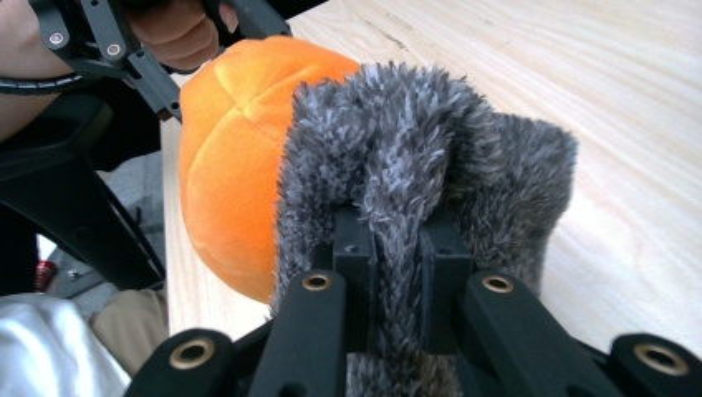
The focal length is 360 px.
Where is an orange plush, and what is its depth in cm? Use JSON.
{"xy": [230, 141], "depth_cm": 12.7}
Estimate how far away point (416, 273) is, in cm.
7.9
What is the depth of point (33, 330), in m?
0.304
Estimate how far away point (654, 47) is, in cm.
26.7
